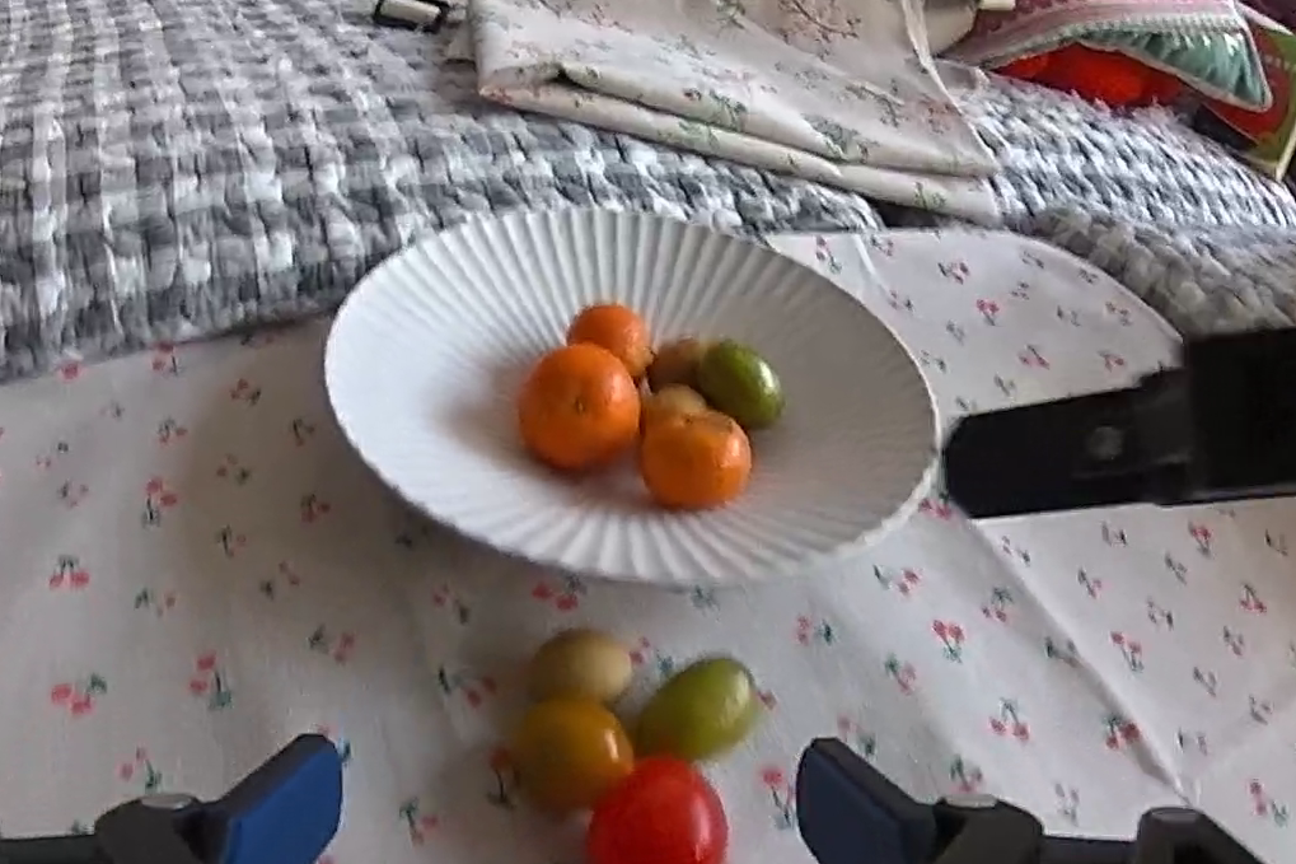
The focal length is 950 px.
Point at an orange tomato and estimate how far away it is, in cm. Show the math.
Pixel: (571, 751)
Opposite edges: (521, 793), (611, 710)
Size in the image = √((611 - 521)² + (793 - 710)²) = 122 px
Real size ≈ 3.2 cm
Distance from the camera = focal length × real size / size in the image = 950 × 3.2 / 122 = 24.9 cm
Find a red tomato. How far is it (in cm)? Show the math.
Pixel: (658, 830)
Opposite edges: (584, 832), (728, 832)
Size in the image = 728 - 584 = 144 px
Real size ≈ 3.5 cm
Distance from the camera = focal length × real size / size in the image = 950 × 3.5 / 144 = 23.1 cm
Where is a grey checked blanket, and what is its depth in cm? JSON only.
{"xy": [10, 182], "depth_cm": 34.2}
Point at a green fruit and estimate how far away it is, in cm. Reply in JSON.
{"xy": [740, 382], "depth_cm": 33.1}
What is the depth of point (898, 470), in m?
0.30
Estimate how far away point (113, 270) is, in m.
0.34
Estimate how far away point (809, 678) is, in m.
0.28
